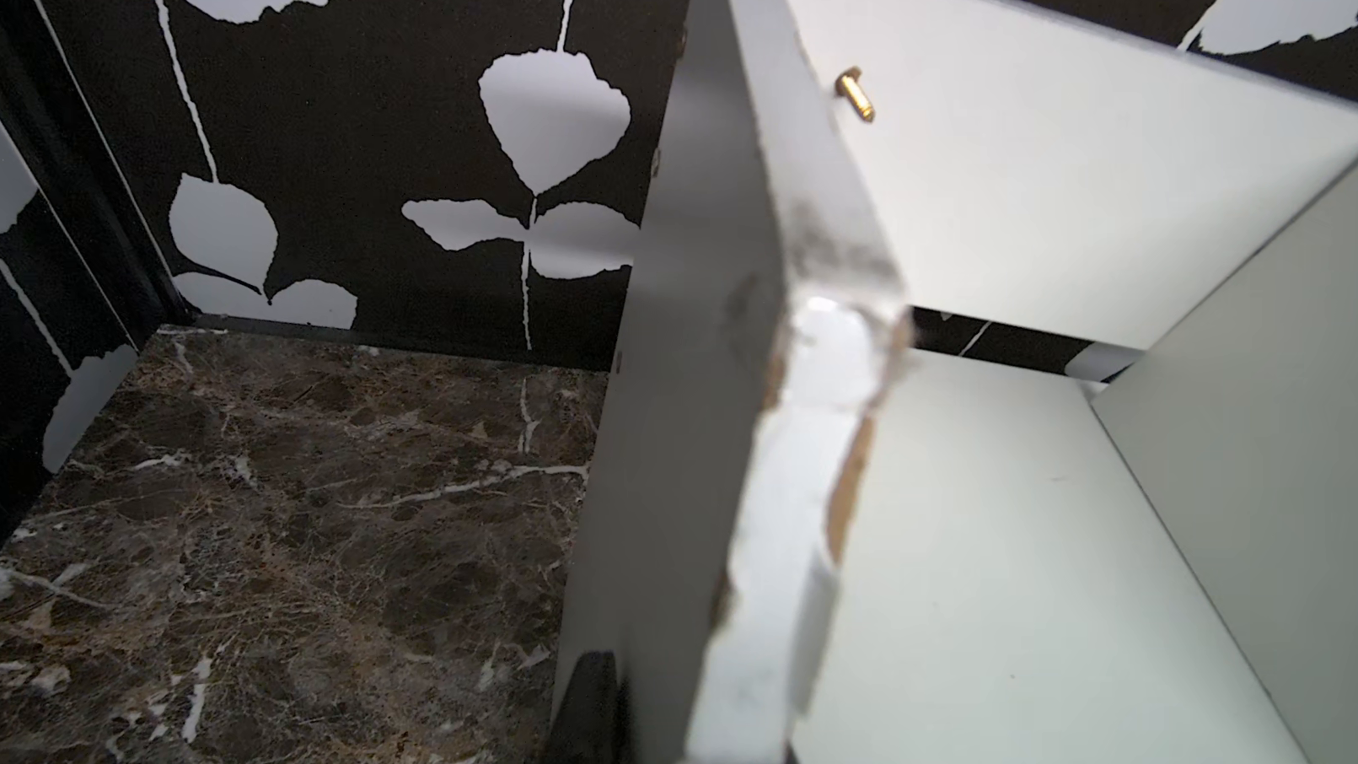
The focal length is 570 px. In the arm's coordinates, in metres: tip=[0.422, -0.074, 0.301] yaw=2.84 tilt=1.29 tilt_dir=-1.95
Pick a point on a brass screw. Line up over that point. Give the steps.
Brass screw: at (849, 89)
Going straight down, the gripper lands at: (670, 678)
Gap right in the picture: about 0.032 m
Gap up in the picture: about 0.110 m
Picture right, in the arm's axes = (cos(yaw), sin(yaw)) = (cos(2.84), sin(2.84)) = (-0.955, 0.297)
Picture up, in the arm's axes = (-sin(yaw), cos(yaw)) = (-0.297, -0.955)
Move = gap right * picture right + gap up * picture up = 0.032 * (-0.955, 0.297) + 0.110 * (-0.297, -0.955) = (-0.063, -0.096) m
New position = tip + move = (0.422, -0.074) + (-0.063, -0.096) = (0.359, -0.170) m
Length of the move = sqrt((-0.063)^2 + (-0.096)^2) = 0.115 m
Lined up to begin with (within 0.02 m)? 0.115 >= 0.02, so no
